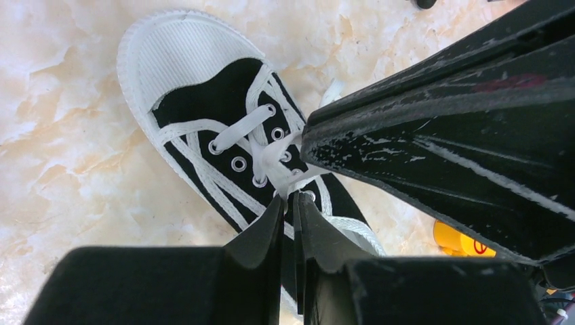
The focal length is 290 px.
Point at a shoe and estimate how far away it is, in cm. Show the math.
Location: (212, 106)
Endpoints: (187, 183), (300, 111)
Size in pixels = sqrt((300 - 187)^2 + (183 - 111)^2) = 134 px
Physical size: about 8.4 cm
Distance from the camera = focal length * physical size / size in pixels = 290 * 8.4 / 134 = 18.2 cm
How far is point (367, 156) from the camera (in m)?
0.094
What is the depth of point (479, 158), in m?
0.080
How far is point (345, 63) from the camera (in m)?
0.262
